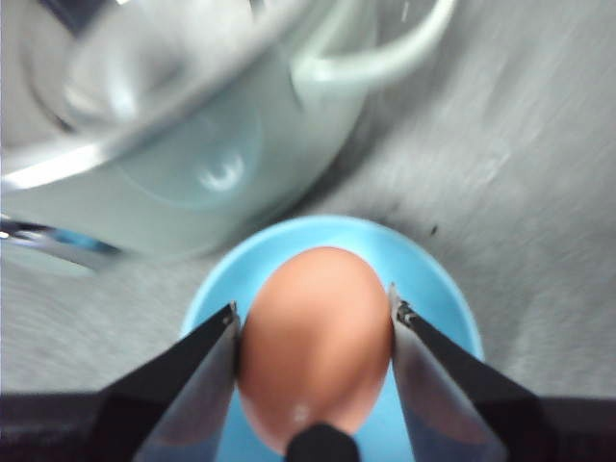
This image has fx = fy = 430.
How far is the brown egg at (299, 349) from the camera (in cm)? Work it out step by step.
True size ≈ 3.9 cm
Opposite edges: (241, 344), (389, 357)
Size in pixels = √((389 - 241)² + (357 - 344)²) = 149 px
Distance from the camera = focal length × true size / size in pixels = 430 × 3.9 / 149 = 11.3 cm
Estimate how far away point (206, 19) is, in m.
0.25
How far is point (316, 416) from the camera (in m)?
0.10
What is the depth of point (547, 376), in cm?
21.5
